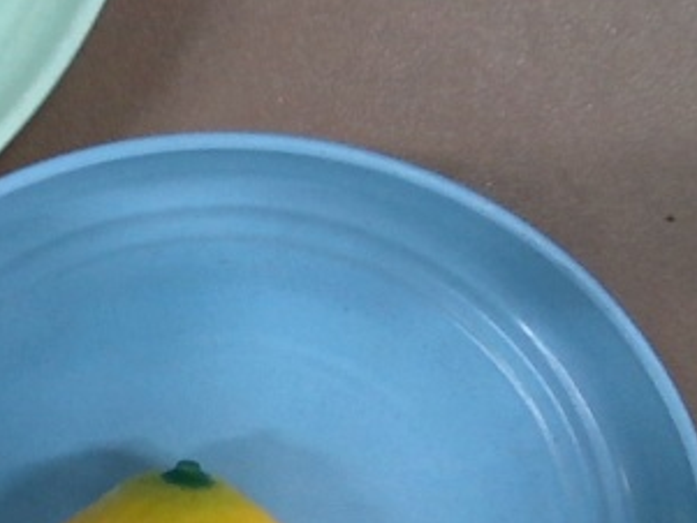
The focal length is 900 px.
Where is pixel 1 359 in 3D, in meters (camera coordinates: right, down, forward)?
(-0.067, 0.019, 0.165)

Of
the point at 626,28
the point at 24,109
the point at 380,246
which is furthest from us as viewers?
the point at 626,28

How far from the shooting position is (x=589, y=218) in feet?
0.638

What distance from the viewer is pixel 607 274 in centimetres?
19.7

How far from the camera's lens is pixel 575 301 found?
0.555 feet

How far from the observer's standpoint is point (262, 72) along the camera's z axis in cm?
18.0

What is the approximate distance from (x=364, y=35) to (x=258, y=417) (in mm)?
78

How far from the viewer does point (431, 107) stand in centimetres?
18.6

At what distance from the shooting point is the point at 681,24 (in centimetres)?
19.3

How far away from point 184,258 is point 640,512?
104 mm

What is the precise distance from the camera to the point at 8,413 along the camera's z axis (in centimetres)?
16.8

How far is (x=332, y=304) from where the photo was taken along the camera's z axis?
175mm

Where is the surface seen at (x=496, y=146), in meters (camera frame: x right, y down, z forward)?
(0.029, -0.023, 0.189)

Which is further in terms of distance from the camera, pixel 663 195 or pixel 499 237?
pixel 663 195

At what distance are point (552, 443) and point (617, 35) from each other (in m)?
0.082

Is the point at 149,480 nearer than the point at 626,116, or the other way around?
the point at 149,480

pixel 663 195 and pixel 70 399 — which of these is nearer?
pixel 70 399

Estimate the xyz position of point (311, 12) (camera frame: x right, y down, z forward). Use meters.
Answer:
(-0.008, -0.048, 0.180)

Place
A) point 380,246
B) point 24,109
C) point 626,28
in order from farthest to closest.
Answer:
point 626,28 → point 380,246 → point 24,109

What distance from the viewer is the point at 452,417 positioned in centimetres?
18.4

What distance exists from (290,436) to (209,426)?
17 mm

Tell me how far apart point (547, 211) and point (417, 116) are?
33 millimetres

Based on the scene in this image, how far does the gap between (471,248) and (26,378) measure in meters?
0.088
